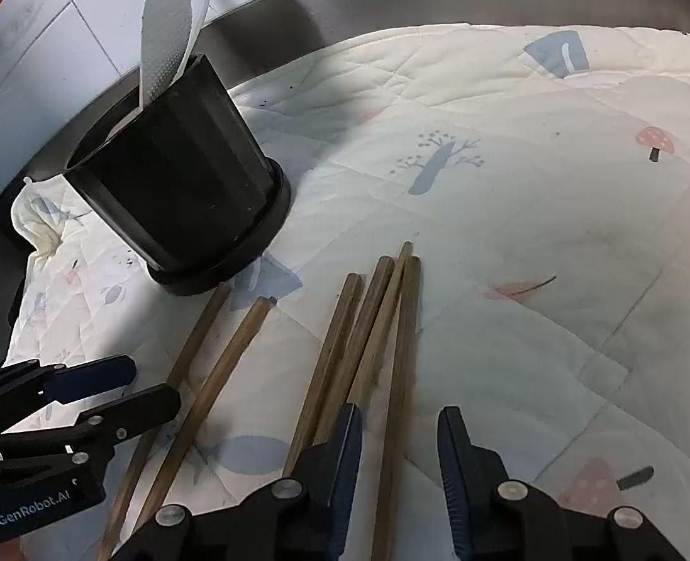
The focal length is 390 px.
Which one is deeper in the image, point (654,271) or point (241,203)? -> Point (241,203)
How distant is the holder located at (181,193) from point (221,174)? -> Approx. 1.0 inches
Work out how far the holder located at (181,193) is from the camera's viewpoint. -> Approx. 7.2 inches
Need depth of point (348,58) from the camera. -> Approx. 10.4 inches
How far into the scene is point (214,269), counting from the camera? -> Approx. 8.5 inches
Work out how far point (390,192) is from the camera's viewpoint. -> Approx. 8.4 inches
Where along the depth axis is point (620,102), counting from the camera? -> Approx. 7.4 inches
Checking: how far is point (221,174) from my camera right now? -> Approx. 7.6 inches
